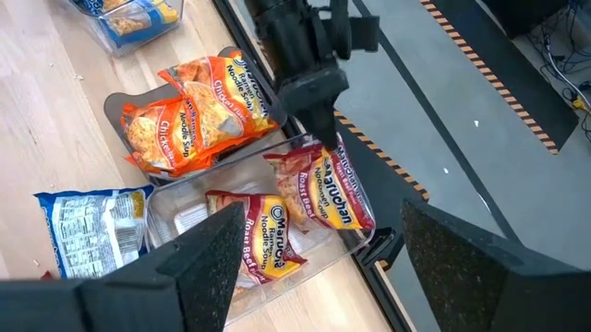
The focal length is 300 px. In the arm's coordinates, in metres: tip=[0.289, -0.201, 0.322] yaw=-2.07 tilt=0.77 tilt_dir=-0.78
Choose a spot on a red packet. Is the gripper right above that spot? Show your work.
Red packet: pixel (328, 188)
Where the gripper would land: (238, 264)
Gap right in the image ≈ 0.083 m
Gap up in the image ≈ 0.077 m
Image right, in the arm's axes = (cos(yaw), sin(yaw)) = (cos(-2.07), sin(-2.07)) = (-0.479, -0.878)
Image up, in the arm's axes = (-sin(yaw), cos(yaw)) = (0.878, -0.479)
Move = gap right × image right + gap up × image up = 0.083 × (-0.479, -0.878) + 0.077 × (0.878, -0.479) = (0.028, -0.110) m
New position = tip + move = (0.289, -0.201) + (0.028, -0.110) = (0.317, -0.311) m
Distance to move = √(0.028² + (-0.110)²) = 0.114 m
Lined up (within 0.02 m)? 0.114 ≥ 0.02, so no
